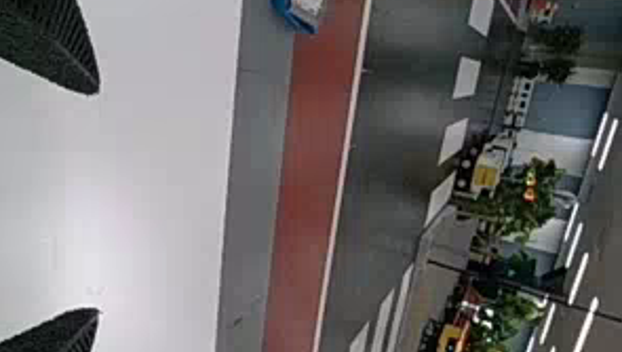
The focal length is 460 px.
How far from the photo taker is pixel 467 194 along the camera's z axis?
8.51 meters

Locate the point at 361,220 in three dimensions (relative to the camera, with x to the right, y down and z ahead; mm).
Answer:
(417, 376, 3868)

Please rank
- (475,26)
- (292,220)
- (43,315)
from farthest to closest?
(475,26) > (292,220) > (43,315)

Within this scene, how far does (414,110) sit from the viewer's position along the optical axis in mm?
4630

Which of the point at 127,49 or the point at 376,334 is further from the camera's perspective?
the point at 376,334

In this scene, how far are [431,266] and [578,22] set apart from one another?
8.14m

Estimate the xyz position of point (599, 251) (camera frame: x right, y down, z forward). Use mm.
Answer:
(5092, 1357, 8364)

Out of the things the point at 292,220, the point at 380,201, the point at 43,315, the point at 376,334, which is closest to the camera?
the point at 43,315

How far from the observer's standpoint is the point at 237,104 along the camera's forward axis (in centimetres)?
186.5

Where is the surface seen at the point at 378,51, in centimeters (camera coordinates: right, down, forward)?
(46.3, -86.5, 328.4)

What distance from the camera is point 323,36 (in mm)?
2451

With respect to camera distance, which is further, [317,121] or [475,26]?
[475,26]

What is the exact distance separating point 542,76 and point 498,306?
5.93 m

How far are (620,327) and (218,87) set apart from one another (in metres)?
7.11

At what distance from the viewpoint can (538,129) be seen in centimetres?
1227.7

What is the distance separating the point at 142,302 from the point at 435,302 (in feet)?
29.98

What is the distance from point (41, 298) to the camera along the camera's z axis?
0.32m

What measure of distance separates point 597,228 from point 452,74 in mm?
5500

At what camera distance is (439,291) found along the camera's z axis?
8.93 meters

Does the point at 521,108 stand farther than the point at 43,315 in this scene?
Yes

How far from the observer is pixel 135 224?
395mm

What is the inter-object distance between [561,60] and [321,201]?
448.59 inches

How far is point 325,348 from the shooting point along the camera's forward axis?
3801 millimetres
